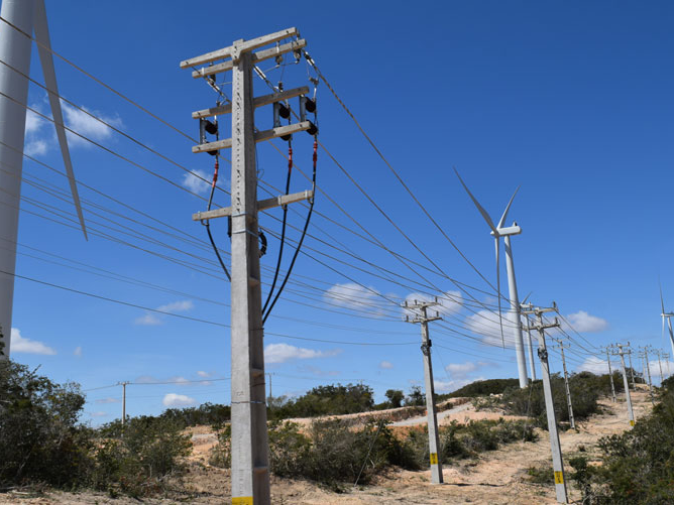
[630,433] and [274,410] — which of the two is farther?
[274,410]

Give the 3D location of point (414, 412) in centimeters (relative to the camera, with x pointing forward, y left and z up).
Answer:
(6783, -875, -1820)

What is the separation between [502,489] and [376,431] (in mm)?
7512

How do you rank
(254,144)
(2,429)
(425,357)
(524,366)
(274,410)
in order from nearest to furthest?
(254,144) → (2,429) → (425,357) → (274,410) → (524,366)

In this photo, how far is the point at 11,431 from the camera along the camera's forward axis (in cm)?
1859

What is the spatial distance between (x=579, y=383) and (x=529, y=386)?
8.58m

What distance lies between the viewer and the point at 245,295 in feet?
32.5

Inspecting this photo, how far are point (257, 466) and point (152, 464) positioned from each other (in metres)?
16.2

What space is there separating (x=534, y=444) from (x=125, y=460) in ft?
116

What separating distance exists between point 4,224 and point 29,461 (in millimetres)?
12342

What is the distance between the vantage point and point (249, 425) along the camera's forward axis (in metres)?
9.40

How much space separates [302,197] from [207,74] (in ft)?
11.4

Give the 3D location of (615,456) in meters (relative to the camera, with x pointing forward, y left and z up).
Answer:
(28.13, -13.12, -9.58)

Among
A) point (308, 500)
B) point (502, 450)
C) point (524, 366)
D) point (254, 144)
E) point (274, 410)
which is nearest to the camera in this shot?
point (254, 144)

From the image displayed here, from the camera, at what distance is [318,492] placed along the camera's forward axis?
1040 inches

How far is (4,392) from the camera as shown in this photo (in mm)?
19091

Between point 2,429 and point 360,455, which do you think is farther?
point 360,455

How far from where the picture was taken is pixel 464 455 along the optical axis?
133 feet

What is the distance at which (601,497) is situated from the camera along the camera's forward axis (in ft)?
74.7

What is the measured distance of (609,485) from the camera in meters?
22.2

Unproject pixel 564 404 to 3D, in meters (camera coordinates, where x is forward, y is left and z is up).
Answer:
(62.07, -23.61, -15.81)

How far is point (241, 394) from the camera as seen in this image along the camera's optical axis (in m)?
9.57
